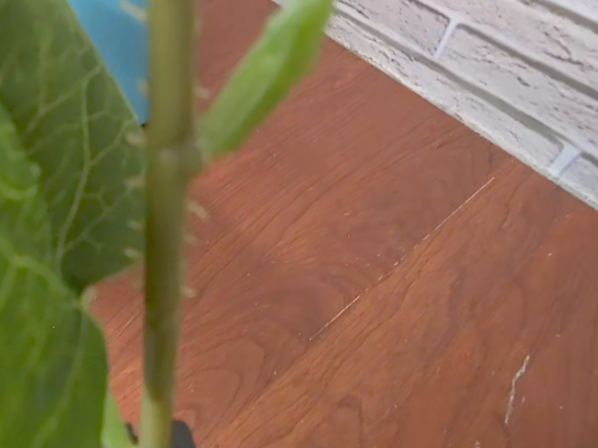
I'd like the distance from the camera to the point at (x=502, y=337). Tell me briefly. In camera coordinates, the point at (x=502, y=337) has a depth of 41.8 cm.
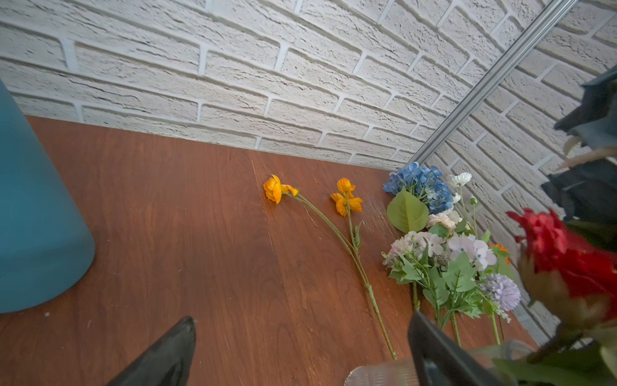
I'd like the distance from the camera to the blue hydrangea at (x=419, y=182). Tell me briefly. In camera coordinates, the blue hydrangea at (x=419, y=182) has a depth of 60.0 cm.
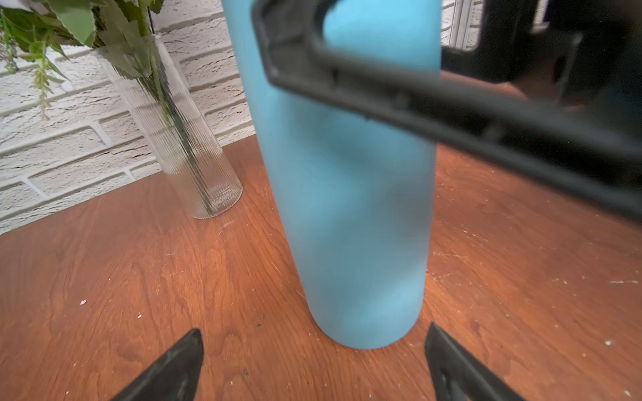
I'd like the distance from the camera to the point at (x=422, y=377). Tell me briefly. In camera coordinates, the point at (x=422, y=377) has a depth of 15.8 cm.
